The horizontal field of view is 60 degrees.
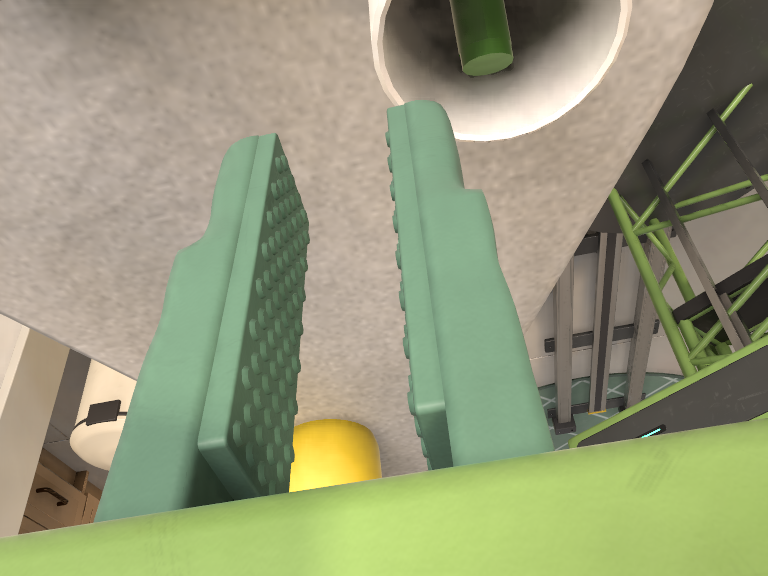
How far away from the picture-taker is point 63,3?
0.21 m

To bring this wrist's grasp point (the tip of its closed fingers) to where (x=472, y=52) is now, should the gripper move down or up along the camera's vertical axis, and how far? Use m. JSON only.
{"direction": "up", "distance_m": 0.029}

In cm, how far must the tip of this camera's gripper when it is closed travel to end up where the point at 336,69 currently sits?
10.4

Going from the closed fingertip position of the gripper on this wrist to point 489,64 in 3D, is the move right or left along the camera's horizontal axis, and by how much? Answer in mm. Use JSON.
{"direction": "right", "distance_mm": 37}

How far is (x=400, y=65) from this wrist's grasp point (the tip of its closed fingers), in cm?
4.5

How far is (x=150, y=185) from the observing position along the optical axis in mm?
269

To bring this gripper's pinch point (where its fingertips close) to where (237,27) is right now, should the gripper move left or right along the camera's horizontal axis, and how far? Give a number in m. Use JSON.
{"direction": "left", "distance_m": 0.040}

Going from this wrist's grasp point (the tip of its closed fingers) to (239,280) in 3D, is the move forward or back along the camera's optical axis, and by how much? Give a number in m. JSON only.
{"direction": "back", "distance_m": 0.049}

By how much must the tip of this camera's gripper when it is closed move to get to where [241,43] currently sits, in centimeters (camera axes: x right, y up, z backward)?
(-4.0, 4.9, -8.3)

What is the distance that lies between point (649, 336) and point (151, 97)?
6.107 ft

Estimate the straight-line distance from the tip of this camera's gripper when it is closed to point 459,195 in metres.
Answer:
0.05

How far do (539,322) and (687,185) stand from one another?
30.56 inches

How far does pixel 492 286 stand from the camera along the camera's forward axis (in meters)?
0.08

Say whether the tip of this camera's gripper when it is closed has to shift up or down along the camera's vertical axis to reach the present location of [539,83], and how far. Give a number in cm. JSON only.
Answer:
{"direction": "up", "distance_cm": 2.2}

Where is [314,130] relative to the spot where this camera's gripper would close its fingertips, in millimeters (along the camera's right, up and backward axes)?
(-18, 27, -113)

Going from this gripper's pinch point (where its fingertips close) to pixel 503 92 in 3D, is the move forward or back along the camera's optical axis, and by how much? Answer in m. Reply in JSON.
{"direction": "forward", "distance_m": 0.043}

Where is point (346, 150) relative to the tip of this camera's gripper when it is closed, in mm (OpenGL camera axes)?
(-7, 21, -121)

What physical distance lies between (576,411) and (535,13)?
2204 millimetres

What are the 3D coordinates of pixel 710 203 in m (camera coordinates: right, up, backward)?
(0.580, 0.150, -1.182)

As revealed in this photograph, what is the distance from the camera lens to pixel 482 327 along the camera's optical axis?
0.08 metres
